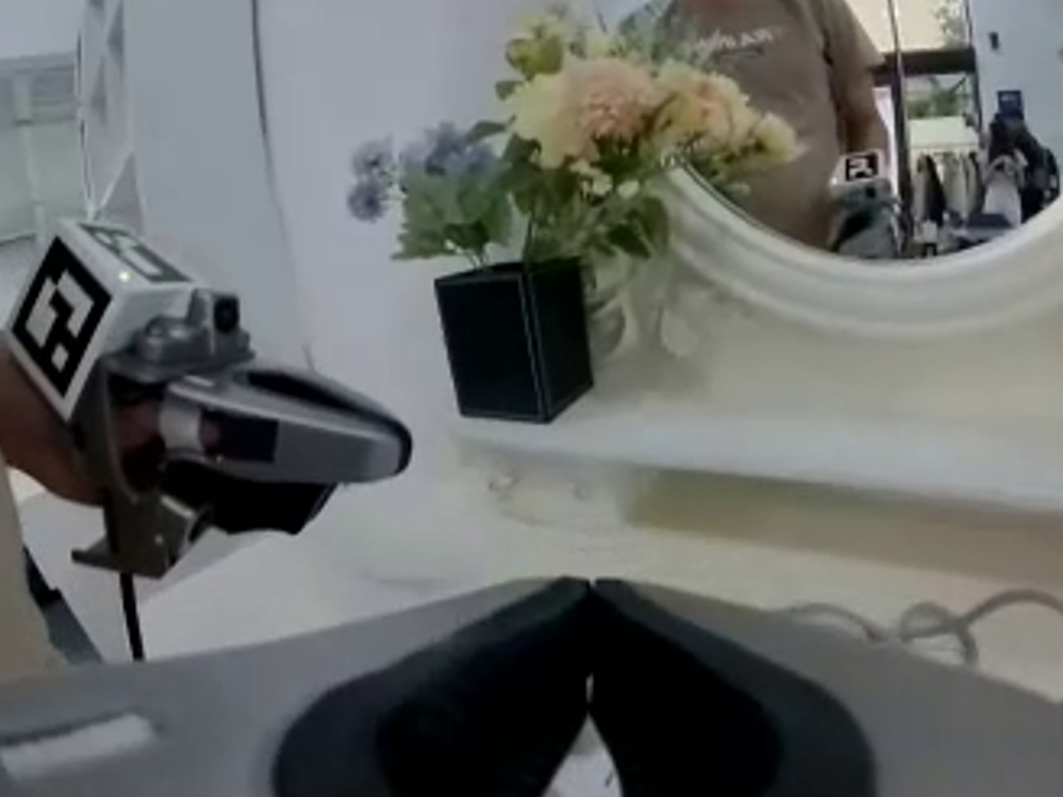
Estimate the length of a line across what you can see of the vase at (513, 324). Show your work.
Real size ≈ 12.0 cm
Opposite edges: (508, 263), (522, 418)
Apparent size = √((522 - 508)² + (418 - 263)²) = 156 px
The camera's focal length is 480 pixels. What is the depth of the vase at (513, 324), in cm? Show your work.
Depth = focal length × real size / apparent size = 480 × 12.0 / 156 = 36.9 cm
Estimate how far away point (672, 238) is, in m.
0.386
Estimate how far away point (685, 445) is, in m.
0.320
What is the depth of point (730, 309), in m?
0.388
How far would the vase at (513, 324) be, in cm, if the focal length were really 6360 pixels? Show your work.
Depth = focal length × real size / apparent size = 6360 × 12.0 / 156 = 489.2 cm
